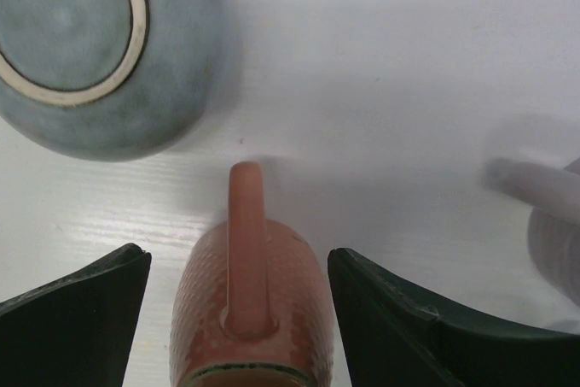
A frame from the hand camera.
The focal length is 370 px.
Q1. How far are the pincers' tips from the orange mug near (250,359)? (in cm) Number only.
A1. 4.6

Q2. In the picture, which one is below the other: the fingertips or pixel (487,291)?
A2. pixel (487,291)

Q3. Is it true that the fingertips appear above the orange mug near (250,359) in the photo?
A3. yes

